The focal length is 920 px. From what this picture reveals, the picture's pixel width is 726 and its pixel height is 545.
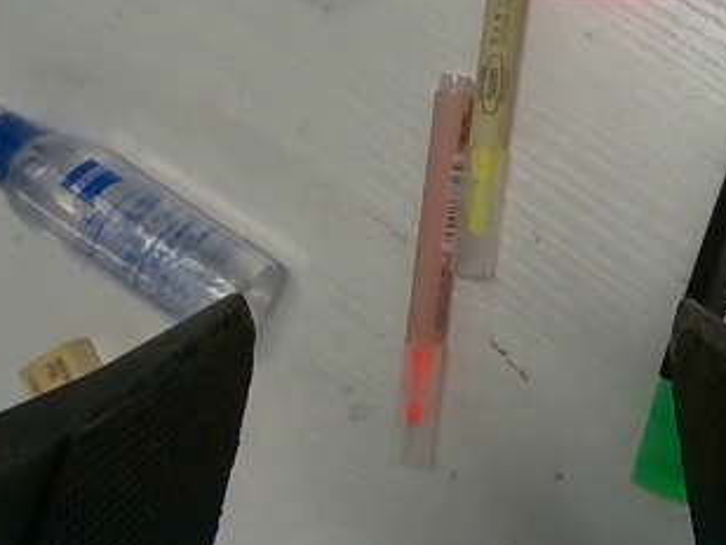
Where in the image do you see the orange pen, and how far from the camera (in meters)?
(431,273), 0.277 meters

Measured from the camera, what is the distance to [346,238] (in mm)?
294

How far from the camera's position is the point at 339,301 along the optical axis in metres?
0.297

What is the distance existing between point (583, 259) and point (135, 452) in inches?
7.26

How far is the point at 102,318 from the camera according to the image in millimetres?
331

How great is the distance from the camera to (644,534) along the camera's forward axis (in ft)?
0.881

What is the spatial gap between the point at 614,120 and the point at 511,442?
102 millimetres

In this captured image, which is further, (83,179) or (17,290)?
(17,290)

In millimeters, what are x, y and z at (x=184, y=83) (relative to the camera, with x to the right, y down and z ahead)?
(-57, -62, 310)

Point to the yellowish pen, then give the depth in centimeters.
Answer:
(494, 76), 26.2 centimeters

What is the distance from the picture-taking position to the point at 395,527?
0.979 feet

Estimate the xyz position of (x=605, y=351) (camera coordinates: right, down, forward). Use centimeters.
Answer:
(7.2, 2.3, 26.7)

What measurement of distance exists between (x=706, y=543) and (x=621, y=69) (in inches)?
6.60

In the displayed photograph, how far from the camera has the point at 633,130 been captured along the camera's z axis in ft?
0.842

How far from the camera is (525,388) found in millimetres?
278

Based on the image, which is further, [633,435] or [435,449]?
[435,449]

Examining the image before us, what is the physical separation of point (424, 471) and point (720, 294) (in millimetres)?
108

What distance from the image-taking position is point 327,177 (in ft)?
0.965

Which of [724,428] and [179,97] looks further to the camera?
[179,97]
